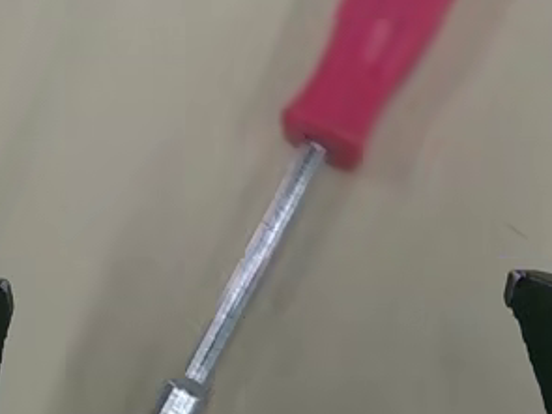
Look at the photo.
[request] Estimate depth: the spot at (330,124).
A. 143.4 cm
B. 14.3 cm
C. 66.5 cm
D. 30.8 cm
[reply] B.
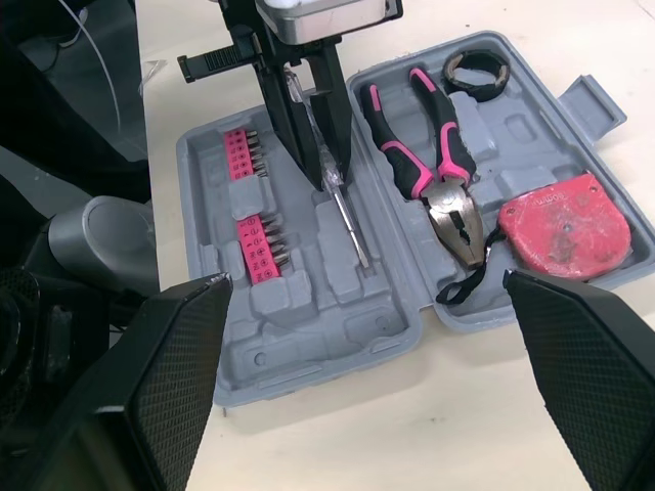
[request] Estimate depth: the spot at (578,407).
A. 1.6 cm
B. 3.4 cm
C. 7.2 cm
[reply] C.
